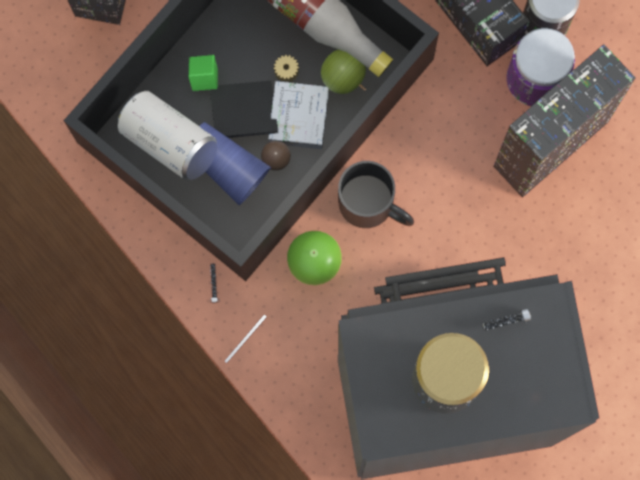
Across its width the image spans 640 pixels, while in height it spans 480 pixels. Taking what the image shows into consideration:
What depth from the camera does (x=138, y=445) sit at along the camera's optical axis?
2.94m

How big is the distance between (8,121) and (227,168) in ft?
3.14

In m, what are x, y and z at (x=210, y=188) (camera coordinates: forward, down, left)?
(2.291, -0.069, 0.148)

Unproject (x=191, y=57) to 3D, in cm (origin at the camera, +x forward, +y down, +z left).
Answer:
(229.3, -24.6, 17.3)

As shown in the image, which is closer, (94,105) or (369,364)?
(369,364)

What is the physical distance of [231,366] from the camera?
2.25 meters

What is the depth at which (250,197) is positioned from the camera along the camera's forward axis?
90.10 inches

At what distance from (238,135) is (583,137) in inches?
17.93

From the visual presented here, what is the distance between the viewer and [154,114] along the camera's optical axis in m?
2.18

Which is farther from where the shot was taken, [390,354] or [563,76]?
[563,76]

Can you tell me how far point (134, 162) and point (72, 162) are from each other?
0.09m

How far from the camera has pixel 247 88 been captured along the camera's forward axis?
7.562 ft

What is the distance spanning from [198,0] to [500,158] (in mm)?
457

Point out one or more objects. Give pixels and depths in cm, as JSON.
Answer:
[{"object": "tile", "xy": [243, 109], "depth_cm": 228.6}, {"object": "box", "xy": [563, 120], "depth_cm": 208.3}]

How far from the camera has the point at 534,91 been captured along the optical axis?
7.336 ft

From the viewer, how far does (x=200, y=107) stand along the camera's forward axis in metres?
2.31

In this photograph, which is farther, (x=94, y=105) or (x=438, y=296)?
(x=94, y=105)

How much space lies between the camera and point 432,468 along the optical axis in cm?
222.1
